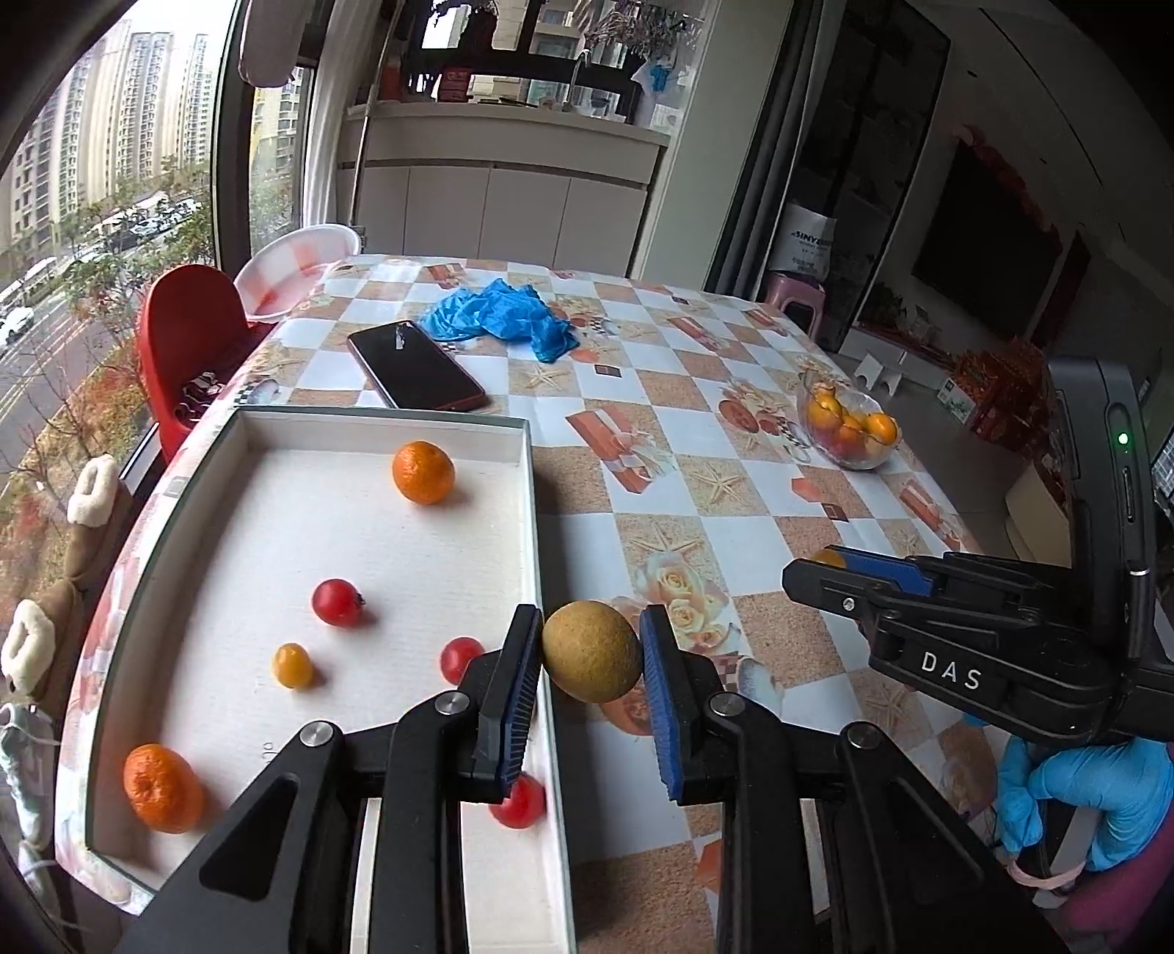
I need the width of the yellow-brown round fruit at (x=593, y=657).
The real width of the yellow-brown round fruit at (x=593, y=657) is roughly 1 in.
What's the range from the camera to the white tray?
From the lens, the white tray is about 9 in away.
